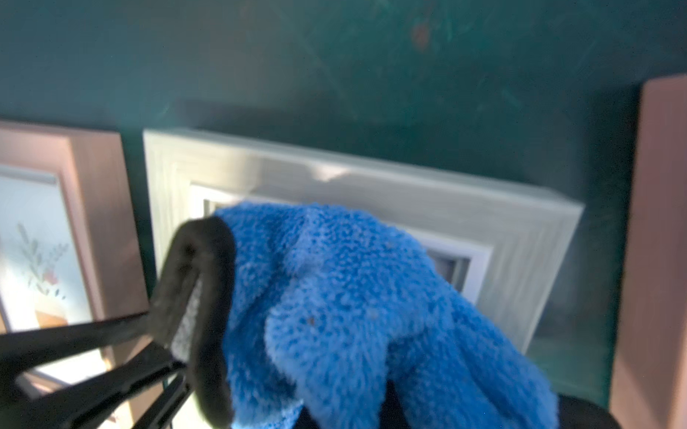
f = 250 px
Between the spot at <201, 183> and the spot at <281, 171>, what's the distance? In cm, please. The spot at <201, 183> and the spot at <281, 171> are 3.3cm apart.
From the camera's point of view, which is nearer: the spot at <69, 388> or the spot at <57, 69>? Weighing the spot at <69, 388> against the spot at <57, 69> for camera distance, the nearer is the spot at <69, 388>.
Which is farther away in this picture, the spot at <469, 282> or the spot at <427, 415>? Between the spot at <469, 282> and the spot at <427, 415>, the greater distance from the camera belongs to the spot at <469, 282>.
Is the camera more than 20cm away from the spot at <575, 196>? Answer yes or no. no
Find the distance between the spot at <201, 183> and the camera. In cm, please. The picture puts the spot at <201, 183> at a depth of 9.4cm.
